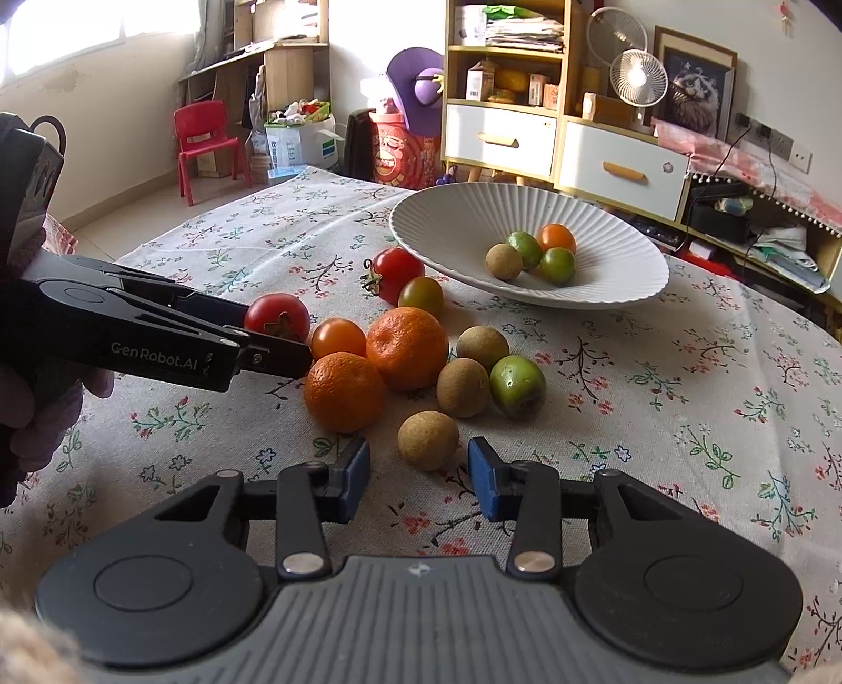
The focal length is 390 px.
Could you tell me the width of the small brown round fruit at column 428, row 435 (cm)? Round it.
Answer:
Best guess: 2 cm.
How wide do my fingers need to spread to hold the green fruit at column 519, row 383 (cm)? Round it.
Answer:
Something like 3 cm.
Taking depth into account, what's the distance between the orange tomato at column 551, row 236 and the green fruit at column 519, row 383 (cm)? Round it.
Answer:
Roughly 16 cm in a straight line.
